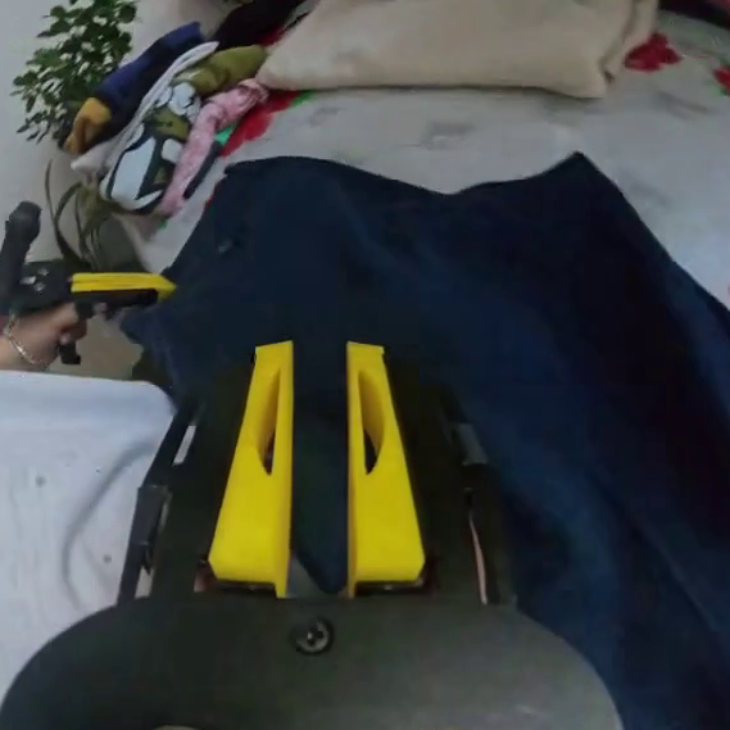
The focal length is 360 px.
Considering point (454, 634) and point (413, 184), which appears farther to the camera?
point (413, 184)

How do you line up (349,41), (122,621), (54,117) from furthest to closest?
(54,117) > (349,41) > (122,621)

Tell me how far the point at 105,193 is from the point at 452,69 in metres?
0.539

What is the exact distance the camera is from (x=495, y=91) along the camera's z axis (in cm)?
32.1

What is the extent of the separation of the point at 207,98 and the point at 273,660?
2.347 feet

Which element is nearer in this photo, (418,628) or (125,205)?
(418,628)

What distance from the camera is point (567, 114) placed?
27.5 cm

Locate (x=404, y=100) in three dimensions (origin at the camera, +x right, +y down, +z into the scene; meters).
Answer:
(0.061, -0.321, 0.377)

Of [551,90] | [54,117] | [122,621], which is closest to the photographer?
[122,621]

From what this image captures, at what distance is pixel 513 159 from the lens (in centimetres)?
28.6

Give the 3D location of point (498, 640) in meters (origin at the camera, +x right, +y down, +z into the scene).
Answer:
(0.023, 0.042, 0.045)

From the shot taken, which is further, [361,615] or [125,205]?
[125,205]

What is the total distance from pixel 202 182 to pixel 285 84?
22.1 centimetres

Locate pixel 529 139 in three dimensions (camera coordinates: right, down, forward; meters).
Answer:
(0.161, -0.206, 0.286)

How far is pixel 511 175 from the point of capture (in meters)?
0.283

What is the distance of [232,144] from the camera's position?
52.9 cm

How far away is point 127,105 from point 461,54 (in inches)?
19.25

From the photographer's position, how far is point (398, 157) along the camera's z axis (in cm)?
34.8

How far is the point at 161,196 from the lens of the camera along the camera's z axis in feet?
1.623

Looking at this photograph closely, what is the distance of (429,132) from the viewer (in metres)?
0.341

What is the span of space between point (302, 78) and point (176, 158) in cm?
24.3

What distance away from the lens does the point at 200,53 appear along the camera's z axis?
42.4 centimetres

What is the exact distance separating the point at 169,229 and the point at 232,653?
64.0 cm
